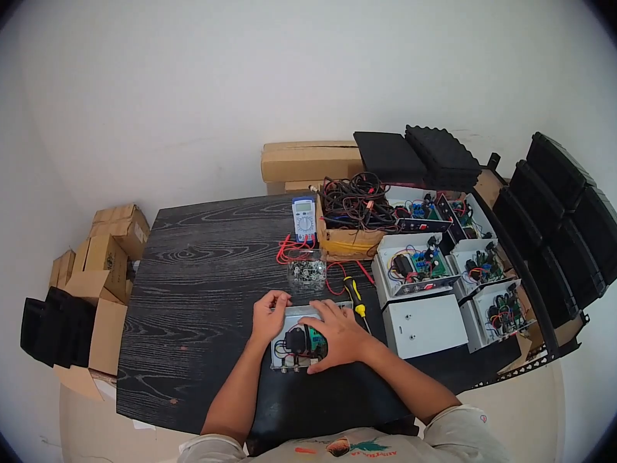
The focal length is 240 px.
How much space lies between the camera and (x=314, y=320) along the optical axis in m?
0.472

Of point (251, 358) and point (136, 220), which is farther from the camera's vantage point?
point (136, 220)

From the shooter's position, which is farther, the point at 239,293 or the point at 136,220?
the point at 136,220

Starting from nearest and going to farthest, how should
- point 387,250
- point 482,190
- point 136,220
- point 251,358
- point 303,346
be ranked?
point 251,358
point 303,346
point 387,250
point 482,190
point 136,220

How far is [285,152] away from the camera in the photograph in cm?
104.5

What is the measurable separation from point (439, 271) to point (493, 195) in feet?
1.837

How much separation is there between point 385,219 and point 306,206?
0.241 metres

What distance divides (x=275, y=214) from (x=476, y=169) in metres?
0.728

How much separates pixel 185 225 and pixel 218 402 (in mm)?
605

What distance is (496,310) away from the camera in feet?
1.475

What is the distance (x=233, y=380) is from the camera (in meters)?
0.407

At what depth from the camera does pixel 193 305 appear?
1.870 ft

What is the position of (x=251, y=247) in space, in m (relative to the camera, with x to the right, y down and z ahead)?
(-0.174, 0.049, 0.708)

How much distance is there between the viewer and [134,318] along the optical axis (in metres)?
0.516

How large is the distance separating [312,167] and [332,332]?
75.4cm

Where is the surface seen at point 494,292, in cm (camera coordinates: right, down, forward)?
(52.7, 17.2, 50.0)

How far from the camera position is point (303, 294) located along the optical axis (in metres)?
0.613

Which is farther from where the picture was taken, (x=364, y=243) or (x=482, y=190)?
(x=482, y=190)

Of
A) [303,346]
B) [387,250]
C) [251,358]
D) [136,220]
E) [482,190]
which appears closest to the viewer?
[251,358]

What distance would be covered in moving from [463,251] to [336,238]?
38.4cm

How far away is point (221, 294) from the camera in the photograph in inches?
23.80

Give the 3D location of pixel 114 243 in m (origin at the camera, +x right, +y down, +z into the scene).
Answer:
(-1.169, 0.076, 1.067)

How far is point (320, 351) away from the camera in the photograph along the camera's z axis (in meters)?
0.484
